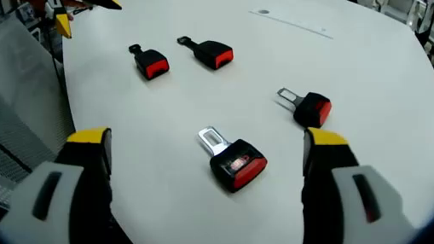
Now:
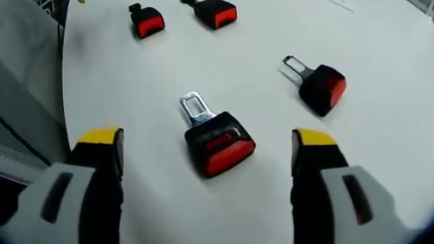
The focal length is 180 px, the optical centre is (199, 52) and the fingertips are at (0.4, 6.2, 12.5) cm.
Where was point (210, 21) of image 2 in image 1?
[210, 63]
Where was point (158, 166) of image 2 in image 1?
[188, 190]
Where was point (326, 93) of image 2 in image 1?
[315, 115]
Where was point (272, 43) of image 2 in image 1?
[265, 77]
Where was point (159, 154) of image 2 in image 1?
[188, 180]
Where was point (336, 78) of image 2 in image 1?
[322, 102]
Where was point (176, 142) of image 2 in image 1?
[200, 168]
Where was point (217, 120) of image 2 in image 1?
[235, 146]
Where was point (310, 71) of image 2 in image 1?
[301, 98]
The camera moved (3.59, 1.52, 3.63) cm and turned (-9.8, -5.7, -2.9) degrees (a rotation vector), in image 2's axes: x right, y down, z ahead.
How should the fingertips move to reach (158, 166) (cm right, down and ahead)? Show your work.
Match in image 1: (188, 190)
Lens distortion: large, but it mostly cancels out here
Without the rotation = (188, 190) rotated by (9.8, 5.7, 2.9) degrees = (201, 146)
Disparity in x = 201 - 158 = 43 px
Pixels from centre = 201 - 199 = 2 px
Depth = (focal length * move right - pixels from centre * move ahead) / disparity = (180 * 3.59 - 2 * 3.63) / 43 = (646.2 - 7.26) / 43 = 638.94 / 43 = 14.9 cm
Right of the camera: about -4.1 cm
Down from the camera: about 11.3 cm
From the fingertips = (right, down, depth) - fingertips = (-4.1, 11.3, 14.9) - (0.4, 6.2, 12.5) = (-4.5, 5.1, 2.4) cm
Between the fingers? no
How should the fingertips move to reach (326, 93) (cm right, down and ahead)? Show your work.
Match in image 1: (315, 115)
Lens distortion: too large to triangulate
Estimated depth: about 14.6 cm
Right of the camera: about 12.7 cm
Down from the camera: about 4.2 cm
From the fingertips = (right, down, depth) - fingertips = (12.7, 4.2, 14.6) - (0.4, 6.2, 12.5) = (12.3, -2.0, 2.1) cm
Between the fingers? no
